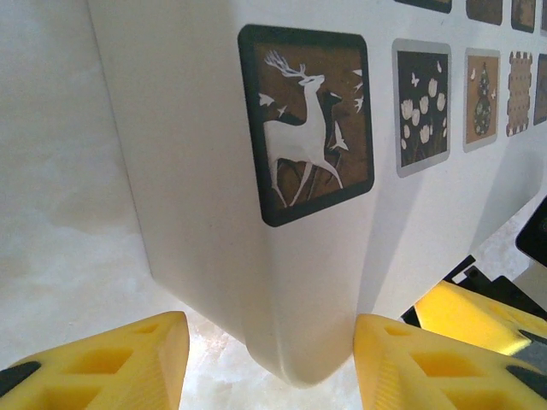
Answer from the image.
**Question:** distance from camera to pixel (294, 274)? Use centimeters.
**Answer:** Roughly 7.6 cm from the viewpoint.

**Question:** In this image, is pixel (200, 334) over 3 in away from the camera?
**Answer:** Yes.

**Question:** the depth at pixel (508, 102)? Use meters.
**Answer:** 0.158 m from the camera.

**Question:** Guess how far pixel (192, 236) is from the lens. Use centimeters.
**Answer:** About 9.9 cm.

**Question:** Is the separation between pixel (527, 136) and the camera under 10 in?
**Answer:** Yes.

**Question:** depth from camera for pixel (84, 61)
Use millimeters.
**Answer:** Close to 118 mm.

